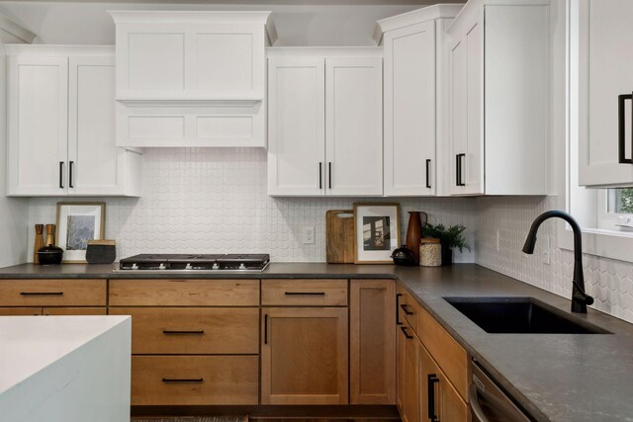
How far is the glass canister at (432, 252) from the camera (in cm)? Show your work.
Opposite edges: (430, 237), (430, 267)
Physical span ≈ 19.3 cm
Span in pixels = 267 - 237 = 30 px
Focal length ≈ 480 px
Depth = focal length · physical span / span in pixels = 480 · 19.3 / 30 = 308.8 cm
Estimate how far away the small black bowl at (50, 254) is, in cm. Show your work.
Opposite edges: (37, 254), (63, 254)
Physical span ≈ 17.4 cm
Span in pixels = 63 - 37 = 26 px
Depth = focal length · physical span / span in pixels = 480 · 17.4 / 26 = 321.2 cm
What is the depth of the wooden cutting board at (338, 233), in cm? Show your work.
Opposite edges: (339, 209), (340, 264)
Physical span ≈ 38.0 cm
Span in pixels = √((340 - 339)² + (264 - 209)²) = 55 px
Depth = focal length · physical span / span in pixels = 480 · 38.0 / 55 = 331.6 cm
